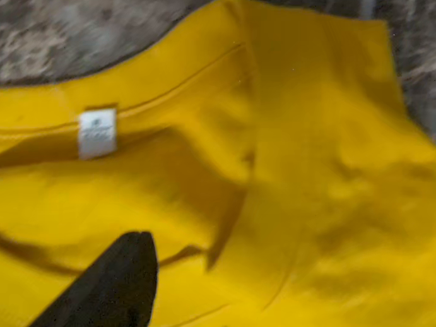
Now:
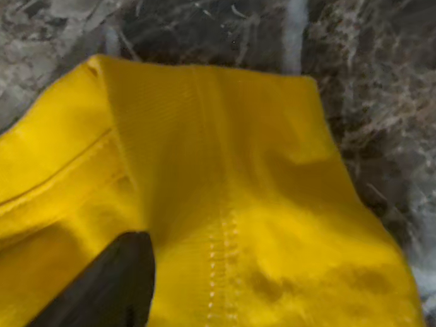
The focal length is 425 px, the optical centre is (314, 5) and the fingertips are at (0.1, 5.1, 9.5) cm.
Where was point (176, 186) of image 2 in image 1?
[286, 87]
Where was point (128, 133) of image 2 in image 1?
[255, 47]
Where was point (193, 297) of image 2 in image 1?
[292, 170]
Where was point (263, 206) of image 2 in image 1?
[346, 111]
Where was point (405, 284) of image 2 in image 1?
out of view
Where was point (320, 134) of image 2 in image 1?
[387, 66]
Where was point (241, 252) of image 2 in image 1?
[327, 142]
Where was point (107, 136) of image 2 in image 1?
[229, 54]
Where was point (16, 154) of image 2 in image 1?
[149, 68]
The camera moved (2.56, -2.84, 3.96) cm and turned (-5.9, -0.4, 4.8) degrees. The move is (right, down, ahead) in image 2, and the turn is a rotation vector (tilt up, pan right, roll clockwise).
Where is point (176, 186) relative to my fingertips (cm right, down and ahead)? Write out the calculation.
Match in image 1: (286, 87)
Lens distortion: small
Without the rotation = (286, 87) rotated by (5.9, 0.4, -4.8) degrees = (294, 44)
Shift in y = 44 - 186 = -142 px
Pixels from centre = 44 - 5 = 39 px
Depth = (focal length * move down - pixels from centre * move ahead) / shift = (425 * (-2.84) - 39 * 3.96) / (-142) = (-1207 - 154.44) / (-142) = -1361.44 / (-142) = 9.6 cm
Right of the camera ~ -3.1 cm
Down from the camera ~ 3.8 cm
Offset = (right, down, depth) - fingertips = (-3.1, 3.8, 9.6) - (0.1, 5.1, 9.5) = (-3.2, -1.3, 0.1) cm
Is that point where the fingertips would close? maybe
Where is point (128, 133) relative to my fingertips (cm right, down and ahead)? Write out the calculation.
Match in image 1: (255, 47)
Lens distortion: small
Without the rotation = (255, 47) rotated by (5.9, 0.4, -4.8) degrees = (260, 8)
Shift in x = 260 - 128 = 132 px
Pixels from centre = 260 - 314 = -54 px
Depth = (focal length * move right - pixels from centre * move ahead) / shift = (425 * 2.56 - (-54) * 3.96) / 132 = (1088 - (-213.84)) / 132 = 1301.84 / 132 = 9.9 cm
Right of the camera ~ -4.3 cm
Down from the camera ~ 2.8 cm
Offset = (right, down, depth) - fingertips = (-4.3, 2.8, 9.9) - (0.1, 5.1, 9.5) = (-4.4, -2.3, 0.4) cm
Is that point where the fingertips would close? no
